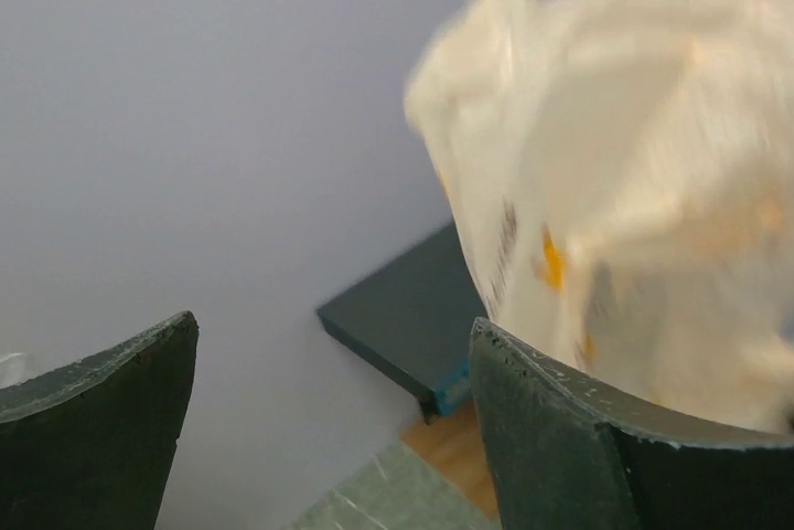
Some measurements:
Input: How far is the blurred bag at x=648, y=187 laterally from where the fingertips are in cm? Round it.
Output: 15 cm right
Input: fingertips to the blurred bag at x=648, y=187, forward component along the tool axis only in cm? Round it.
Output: ~10 cm
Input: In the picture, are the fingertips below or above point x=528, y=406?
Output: above
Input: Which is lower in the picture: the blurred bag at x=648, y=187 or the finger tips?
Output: the finger tips
